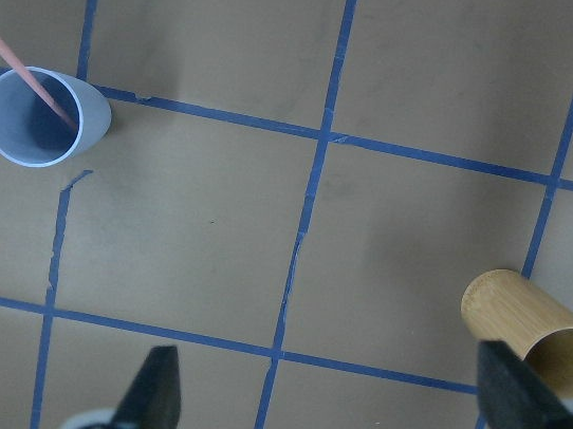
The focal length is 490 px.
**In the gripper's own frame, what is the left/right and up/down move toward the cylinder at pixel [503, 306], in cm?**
right by 18.2 cm and down by 9.2 cm

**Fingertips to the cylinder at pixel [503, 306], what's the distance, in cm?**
34.3 cm

